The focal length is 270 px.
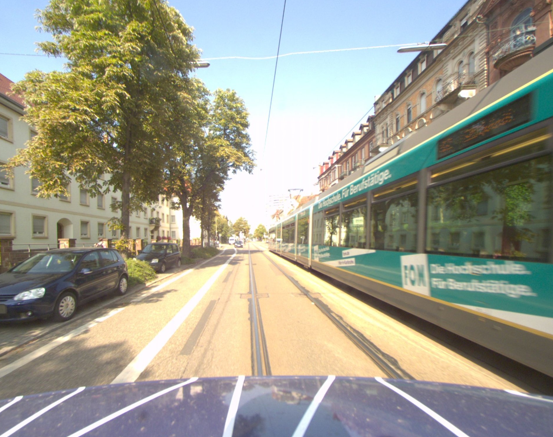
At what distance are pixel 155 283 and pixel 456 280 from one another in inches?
398

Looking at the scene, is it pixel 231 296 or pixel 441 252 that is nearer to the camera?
pixel 441 252

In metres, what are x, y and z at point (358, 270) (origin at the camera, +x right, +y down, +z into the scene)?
(1.85, 1.22, 6.38)

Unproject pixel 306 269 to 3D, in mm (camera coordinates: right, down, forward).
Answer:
(1292, 2400, 12526)

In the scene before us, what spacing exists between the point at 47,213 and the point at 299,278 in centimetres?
1917

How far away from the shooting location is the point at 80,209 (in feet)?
71.3

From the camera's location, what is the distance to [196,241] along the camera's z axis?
45616 millimetres

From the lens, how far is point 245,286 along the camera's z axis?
359 inches

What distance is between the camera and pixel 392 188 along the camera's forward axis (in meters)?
5.12

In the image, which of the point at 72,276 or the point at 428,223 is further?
the point at 428,223

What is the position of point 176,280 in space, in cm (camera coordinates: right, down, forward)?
(-454, 275, 1123)

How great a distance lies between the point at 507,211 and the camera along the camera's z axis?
5.35 m

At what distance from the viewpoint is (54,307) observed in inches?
181

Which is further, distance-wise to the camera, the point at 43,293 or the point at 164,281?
the point at 164,281

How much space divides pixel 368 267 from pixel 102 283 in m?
6.48

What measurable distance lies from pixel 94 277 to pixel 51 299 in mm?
1464

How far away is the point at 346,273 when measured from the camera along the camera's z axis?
7.19 metres

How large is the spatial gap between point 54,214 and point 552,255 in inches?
983

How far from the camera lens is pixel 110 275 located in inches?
265

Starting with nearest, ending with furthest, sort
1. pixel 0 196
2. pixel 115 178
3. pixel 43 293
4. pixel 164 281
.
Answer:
1. pixel 43 293
2. pixel 115 178
3. pixel 164 281
4. pixel 0 196

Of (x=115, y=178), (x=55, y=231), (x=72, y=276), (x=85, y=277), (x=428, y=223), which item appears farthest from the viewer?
(x=55, y=231)

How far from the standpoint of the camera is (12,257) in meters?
8.80

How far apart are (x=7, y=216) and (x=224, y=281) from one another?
50.5 feet
